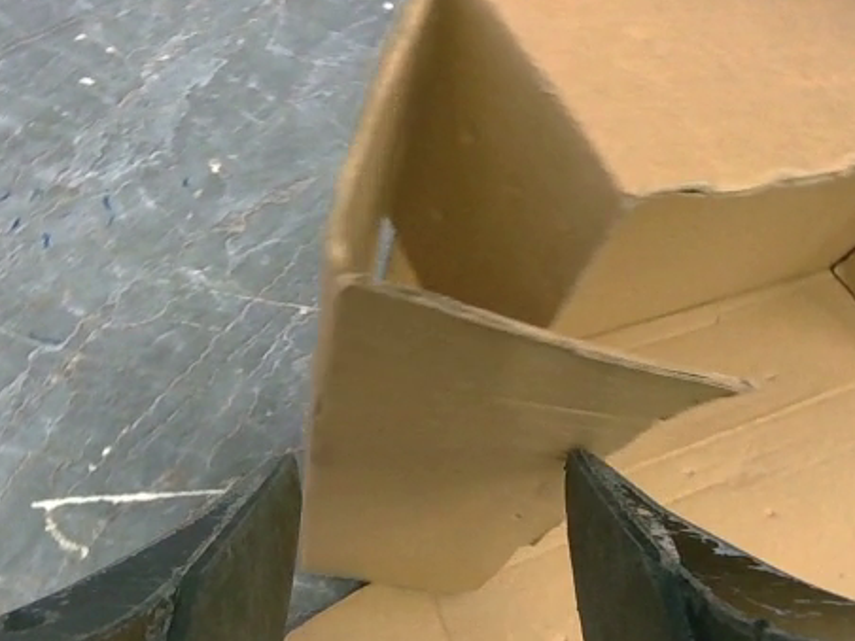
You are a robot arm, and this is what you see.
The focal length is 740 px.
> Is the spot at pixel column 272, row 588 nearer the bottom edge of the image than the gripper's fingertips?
yes
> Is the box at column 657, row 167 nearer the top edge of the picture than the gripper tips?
yes
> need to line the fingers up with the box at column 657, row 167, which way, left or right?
right
